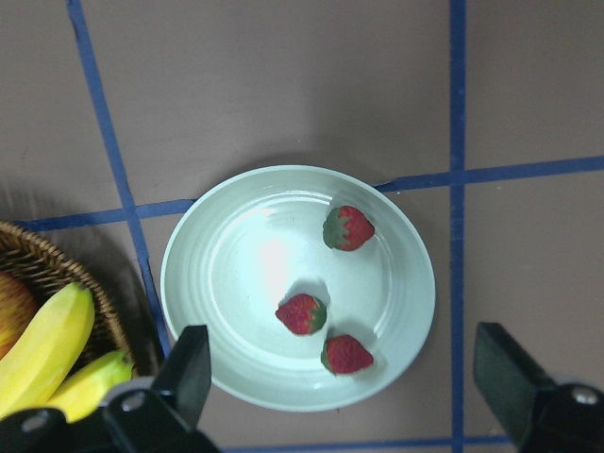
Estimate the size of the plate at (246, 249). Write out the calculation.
True size ≈ 19.3 cm
Edges: (160, 288), (434, 288)
Size in the image = 434 - 160 = 274 px
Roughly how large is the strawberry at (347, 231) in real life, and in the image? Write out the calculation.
True size ≈ 2.9 cm
Edges: (329, 214), (361, 245)
Size in the image = √((361 - 329)² + (245 - 214)²) = 45 px
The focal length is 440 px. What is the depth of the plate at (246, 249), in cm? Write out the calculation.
Distance = focal length · true size / size in the image = 440 · 19.3 / 274 = 31.0 cm
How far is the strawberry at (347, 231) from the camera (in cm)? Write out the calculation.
Distance = focal length · true size / size in the image = 440 · 2.9 / 45 = 28.4 cm
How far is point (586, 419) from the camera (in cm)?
9.1
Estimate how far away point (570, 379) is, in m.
0.352
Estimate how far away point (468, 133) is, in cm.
29.4
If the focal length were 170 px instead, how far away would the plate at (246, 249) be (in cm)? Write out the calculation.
Distance = focal length · true size / size in the image = 170 · 19.3 / 274 = 12.0 cm
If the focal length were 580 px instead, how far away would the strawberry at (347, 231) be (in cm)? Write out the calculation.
Distance = focal length · true size / size in the image = 580 · 2.9 / 45 = 37.4 cm
